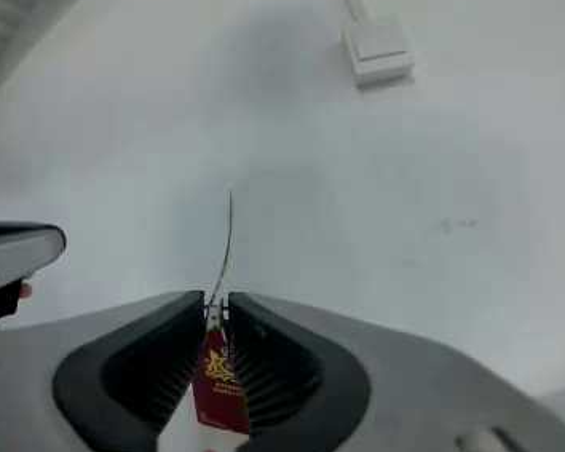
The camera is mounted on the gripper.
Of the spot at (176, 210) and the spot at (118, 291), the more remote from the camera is the spot at (118, 291).
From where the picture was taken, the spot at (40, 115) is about 526 mm away.
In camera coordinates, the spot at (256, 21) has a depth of 333 mm.
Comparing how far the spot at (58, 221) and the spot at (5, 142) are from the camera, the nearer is the spot at (58, 221).
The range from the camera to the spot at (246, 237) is 390 mm.
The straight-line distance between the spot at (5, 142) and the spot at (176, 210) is 1218 mm.
